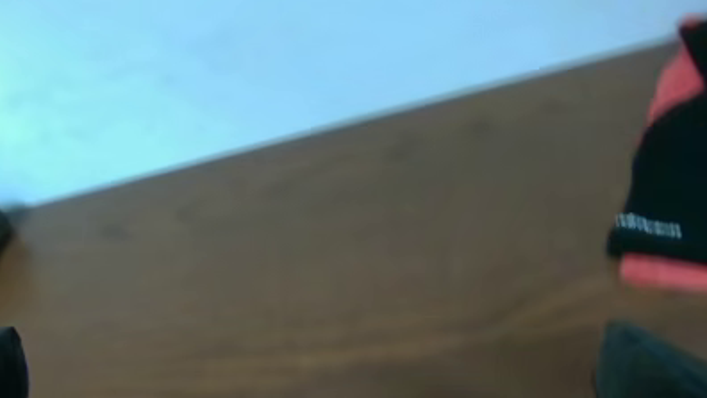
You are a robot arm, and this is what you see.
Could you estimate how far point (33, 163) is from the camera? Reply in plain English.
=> The camera is separated from point (33, 163) by 69.2 cm.
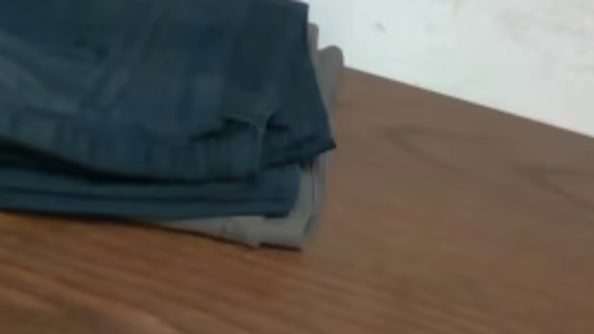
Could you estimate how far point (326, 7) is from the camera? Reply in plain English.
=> The camera is separated from point (326, 7) by 58.0 cm.
